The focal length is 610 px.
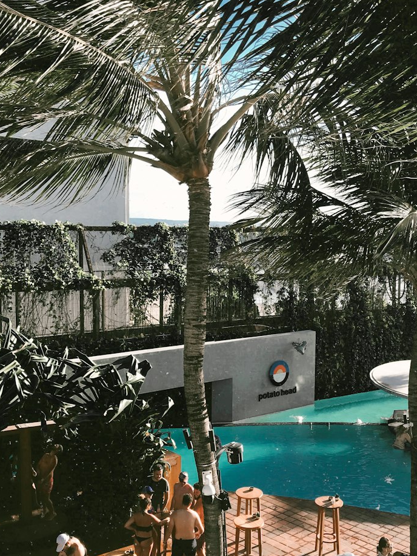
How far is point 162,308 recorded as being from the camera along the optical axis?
823 inches

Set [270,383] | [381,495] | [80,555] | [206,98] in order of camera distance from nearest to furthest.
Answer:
[206,98], [80,555], [381,495], [270,383]

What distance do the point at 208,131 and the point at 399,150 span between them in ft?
13.0

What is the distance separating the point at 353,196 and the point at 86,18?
750cm

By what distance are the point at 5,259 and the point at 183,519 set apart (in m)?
11.0

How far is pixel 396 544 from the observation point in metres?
11.5

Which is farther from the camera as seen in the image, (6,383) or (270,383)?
(270,383)

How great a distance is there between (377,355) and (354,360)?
1.28 metres

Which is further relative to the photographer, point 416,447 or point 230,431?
point 230,431

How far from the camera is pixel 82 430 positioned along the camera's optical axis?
10.8m

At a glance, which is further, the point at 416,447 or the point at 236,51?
the point at 416,447

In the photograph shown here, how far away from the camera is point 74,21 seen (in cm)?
304

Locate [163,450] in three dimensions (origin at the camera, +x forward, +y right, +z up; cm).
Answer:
(1115, -83, -317)

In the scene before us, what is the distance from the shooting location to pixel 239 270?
74.4 ft

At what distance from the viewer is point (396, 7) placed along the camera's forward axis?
2079mm

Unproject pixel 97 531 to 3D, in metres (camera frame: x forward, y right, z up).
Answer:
(10.98, -2.01, -4.60)

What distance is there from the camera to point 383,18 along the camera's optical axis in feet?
6.96

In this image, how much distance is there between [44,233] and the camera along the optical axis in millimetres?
18464

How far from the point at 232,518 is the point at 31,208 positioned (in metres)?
16.9

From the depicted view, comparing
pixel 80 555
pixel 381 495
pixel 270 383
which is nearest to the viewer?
pixel 80 555

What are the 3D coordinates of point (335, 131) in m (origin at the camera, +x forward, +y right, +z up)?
(3.08, 0.63, 0.73)

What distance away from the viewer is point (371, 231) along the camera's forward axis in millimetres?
9960

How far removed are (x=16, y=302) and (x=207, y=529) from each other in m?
12.8
